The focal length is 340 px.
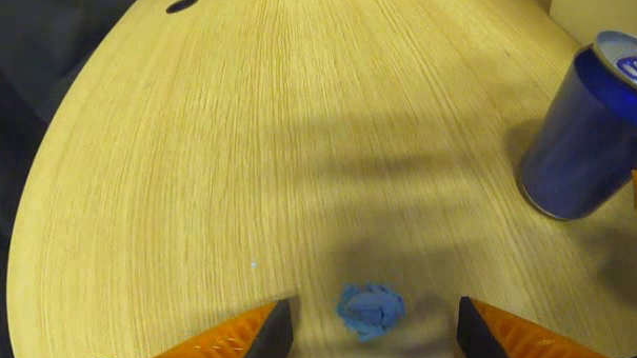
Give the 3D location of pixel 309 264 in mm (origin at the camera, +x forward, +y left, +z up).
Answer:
(181, 6, -54)

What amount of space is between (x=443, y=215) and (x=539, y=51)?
216 mm

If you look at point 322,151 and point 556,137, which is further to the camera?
point 322,151

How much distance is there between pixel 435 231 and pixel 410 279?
0.113ft

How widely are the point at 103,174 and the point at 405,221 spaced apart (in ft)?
0.799

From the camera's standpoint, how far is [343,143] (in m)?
0.220

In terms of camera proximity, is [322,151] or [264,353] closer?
[264,353]

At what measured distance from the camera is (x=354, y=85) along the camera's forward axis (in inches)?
9.75

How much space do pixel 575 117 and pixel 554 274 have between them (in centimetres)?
10.1

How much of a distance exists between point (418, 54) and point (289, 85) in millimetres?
114

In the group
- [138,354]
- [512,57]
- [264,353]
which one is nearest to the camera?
[264,353]

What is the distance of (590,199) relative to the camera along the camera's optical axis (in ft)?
0.441

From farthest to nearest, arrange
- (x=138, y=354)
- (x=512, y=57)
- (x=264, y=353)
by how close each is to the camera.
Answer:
(x=512, y=57), (x=138, y=354), (x=264, y=353)

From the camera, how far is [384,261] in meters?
0.174

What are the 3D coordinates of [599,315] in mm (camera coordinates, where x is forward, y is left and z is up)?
(127, -156, -94)

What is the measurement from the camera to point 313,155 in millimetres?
219

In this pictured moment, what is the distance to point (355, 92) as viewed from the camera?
0.244 meters

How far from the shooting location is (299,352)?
155 millimetres

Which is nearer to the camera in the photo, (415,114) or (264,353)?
(264,353)

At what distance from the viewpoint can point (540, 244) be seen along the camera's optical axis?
0.523 feet

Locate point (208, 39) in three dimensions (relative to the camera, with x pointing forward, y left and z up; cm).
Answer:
(32.5, 12.4, 16.8)

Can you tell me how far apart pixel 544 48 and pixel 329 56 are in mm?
207

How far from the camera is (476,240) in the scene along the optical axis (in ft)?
0.556
